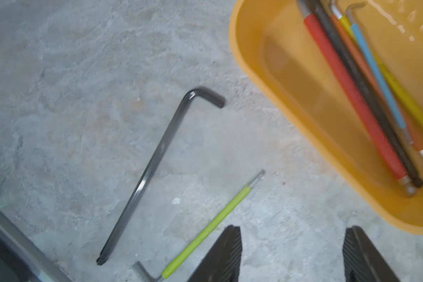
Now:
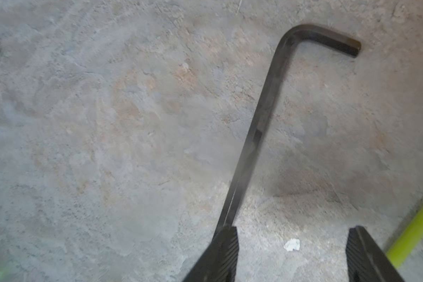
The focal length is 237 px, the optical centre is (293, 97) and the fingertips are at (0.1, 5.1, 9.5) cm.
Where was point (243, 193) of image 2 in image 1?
[155, 170]
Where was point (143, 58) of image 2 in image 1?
[118, 91]
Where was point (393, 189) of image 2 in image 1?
[231, 178]
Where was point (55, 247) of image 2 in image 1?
[49, 186]
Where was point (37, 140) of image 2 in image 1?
[52, 125]
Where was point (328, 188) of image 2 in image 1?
[199, 173]
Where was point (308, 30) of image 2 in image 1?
[201, 91]
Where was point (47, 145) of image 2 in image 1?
[57, 128]
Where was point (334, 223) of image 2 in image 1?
[199, 192]
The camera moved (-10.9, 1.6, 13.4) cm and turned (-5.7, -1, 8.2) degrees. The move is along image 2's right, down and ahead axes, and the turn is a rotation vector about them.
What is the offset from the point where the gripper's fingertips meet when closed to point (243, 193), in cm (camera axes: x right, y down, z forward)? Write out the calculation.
Match in image 1: (155, 170)
Lens distortion: small
With the camera's turn undone = (155, 170) rotated by (5.7, 1, -8.2) degrees = (174, 162)
Parallax in x = 174 − 243 = -69 px
Pixels from centre = 174 − 293 = -119 px
Depth = (focal length × move right − pixels from centre × move ahead) ÷ parallax = (237 × (-10.9) − (-119) × 13.4) ÷ (-69) = (-2583.3 − (-1594.6)) ÷ (-69) = -988.7 ÷ (-69) = 14.3 cm
Right of the camera ≈ -3.0 cm
Down from the camera ≈ 5.4 cm
Offset = (right, down, depth) − fingertips = (-3.0, 5.4, 14.3) − (0.1, 5.1, 9.5) = (-3.1, 0.3, 4.8) cm
Between the fingers? no
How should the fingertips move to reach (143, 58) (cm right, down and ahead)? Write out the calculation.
Match in image 1: (118, 91)
Lens distortion: small, but non-square pixels can throw off triangulation
Depth ≈ 14.4 cm
Right of the camera ≈ -9.1 cm
Down from the camera ≈ -2.2 cm
Offset = (right, down, depth) − fingertips = (-9.1, -2.2, 14.4) − (0.1, 5.1, 9.5) = (-9.2, -7.3, 4.9) cm
Between the fingers? no
